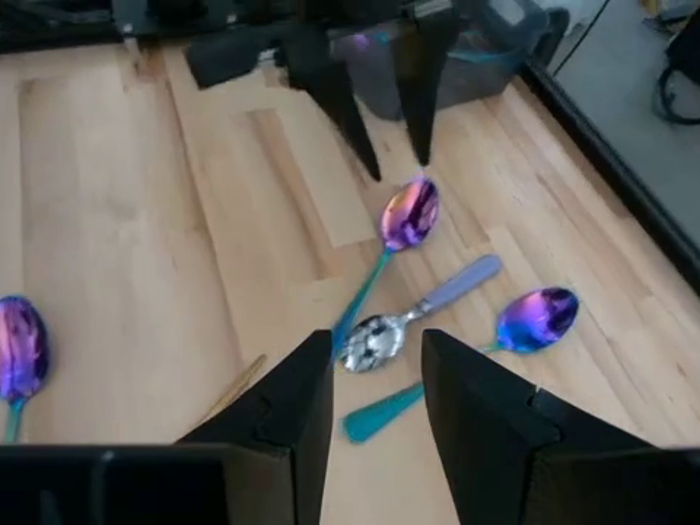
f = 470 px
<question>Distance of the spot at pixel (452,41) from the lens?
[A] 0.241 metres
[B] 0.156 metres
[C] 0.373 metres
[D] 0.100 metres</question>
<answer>A</answer>
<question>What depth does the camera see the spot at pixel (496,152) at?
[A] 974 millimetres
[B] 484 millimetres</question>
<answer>B</answer>
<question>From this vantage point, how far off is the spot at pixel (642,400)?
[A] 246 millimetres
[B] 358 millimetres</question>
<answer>B</answer>
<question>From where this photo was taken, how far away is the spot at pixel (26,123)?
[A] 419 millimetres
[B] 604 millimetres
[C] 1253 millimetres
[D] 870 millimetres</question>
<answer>A</answer>
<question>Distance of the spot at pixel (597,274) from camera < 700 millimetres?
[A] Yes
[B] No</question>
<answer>A</answer>
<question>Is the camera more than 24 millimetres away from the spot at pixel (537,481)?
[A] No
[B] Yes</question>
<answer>B</answer>
